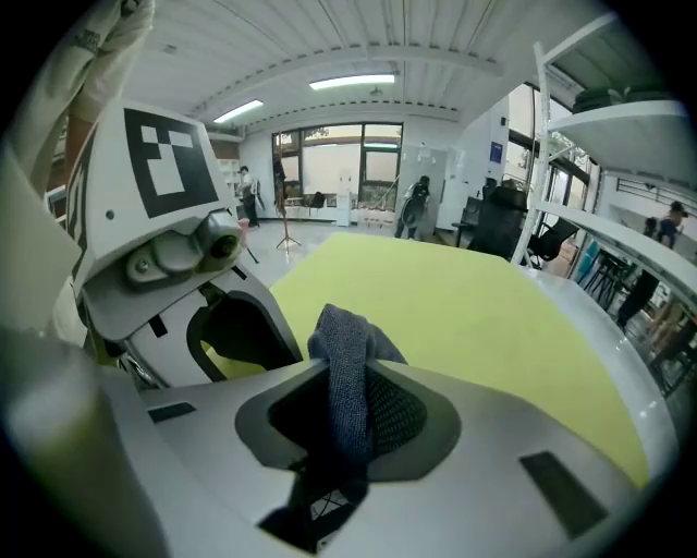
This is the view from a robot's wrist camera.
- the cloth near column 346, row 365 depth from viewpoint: 0.1 m
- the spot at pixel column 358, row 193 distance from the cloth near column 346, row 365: 4.4 m
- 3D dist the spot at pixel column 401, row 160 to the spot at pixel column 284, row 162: 3.2 m
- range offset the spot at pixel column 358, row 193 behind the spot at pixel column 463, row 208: 1.0 m
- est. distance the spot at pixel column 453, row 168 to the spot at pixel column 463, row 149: 0.6 m
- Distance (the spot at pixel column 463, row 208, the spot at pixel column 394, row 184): 1.6 m
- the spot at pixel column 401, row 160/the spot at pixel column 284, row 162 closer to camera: The spot at pixel column 401, row 160
